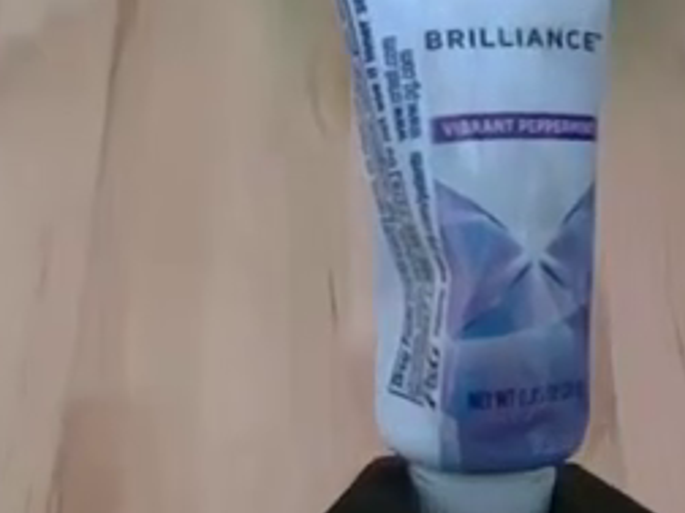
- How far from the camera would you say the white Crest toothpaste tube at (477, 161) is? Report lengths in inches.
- Depth: 3.4 inches.
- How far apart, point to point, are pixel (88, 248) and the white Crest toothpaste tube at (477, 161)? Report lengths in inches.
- Close to 10.0 inches.
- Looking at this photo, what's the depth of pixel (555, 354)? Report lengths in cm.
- Its depth is about 8.8 centimeters.
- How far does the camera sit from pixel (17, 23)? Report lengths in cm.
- It's roughly 36.2 centimeters from the lens.
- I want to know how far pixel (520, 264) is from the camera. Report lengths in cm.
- Depth: 8.7 centimeters.
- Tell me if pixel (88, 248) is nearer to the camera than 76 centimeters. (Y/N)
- Y.
